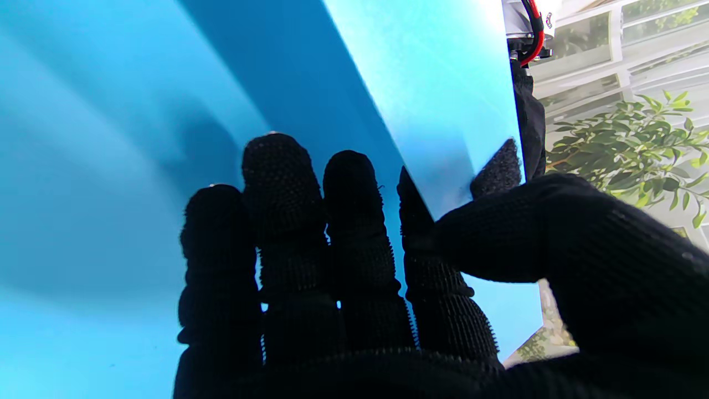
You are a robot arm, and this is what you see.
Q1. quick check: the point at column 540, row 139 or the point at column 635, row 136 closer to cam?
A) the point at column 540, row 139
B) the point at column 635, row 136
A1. A

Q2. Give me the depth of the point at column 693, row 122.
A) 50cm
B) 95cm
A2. A

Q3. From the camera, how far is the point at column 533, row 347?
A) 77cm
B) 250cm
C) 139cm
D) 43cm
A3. D

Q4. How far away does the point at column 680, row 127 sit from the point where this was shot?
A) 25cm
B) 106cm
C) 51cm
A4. C

